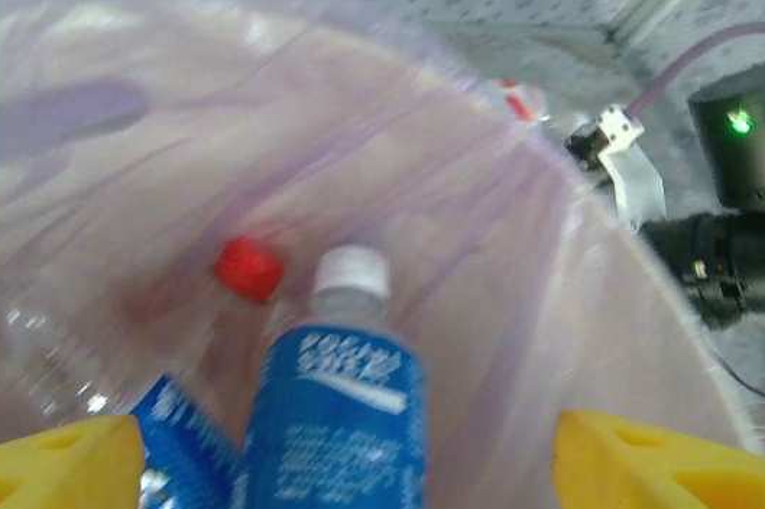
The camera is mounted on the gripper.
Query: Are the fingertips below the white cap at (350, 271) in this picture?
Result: Yes
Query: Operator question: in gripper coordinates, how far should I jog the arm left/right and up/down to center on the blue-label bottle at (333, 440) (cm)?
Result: left 0.3; down 6.2
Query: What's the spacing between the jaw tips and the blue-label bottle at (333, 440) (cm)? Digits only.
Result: 8.8
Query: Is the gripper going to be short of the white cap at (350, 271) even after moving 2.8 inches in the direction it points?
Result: Yes
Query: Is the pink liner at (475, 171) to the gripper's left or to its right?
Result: right
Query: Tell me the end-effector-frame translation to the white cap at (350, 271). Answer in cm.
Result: right 0.3; down 4.4; forward 13.4
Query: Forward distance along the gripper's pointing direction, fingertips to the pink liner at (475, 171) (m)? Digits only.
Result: 0.116
